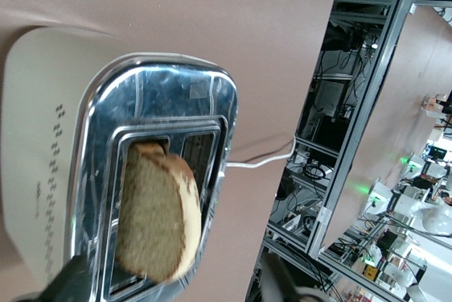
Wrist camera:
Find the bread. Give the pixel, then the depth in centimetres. (158, 220), 21.6cm
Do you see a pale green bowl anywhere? No.
